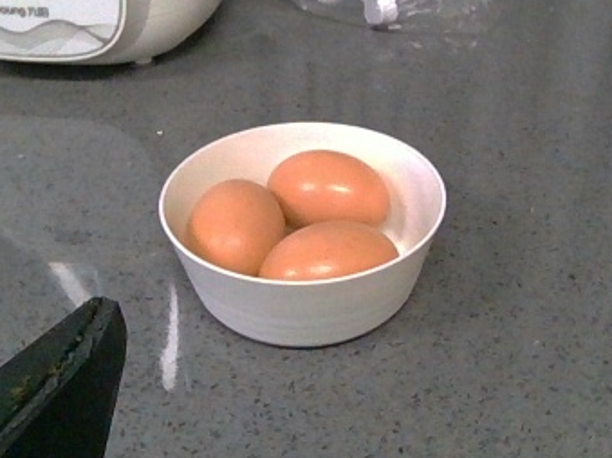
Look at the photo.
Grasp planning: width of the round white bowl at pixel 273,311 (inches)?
4 in
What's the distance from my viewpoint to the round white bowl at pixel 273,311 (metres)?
0.27 m
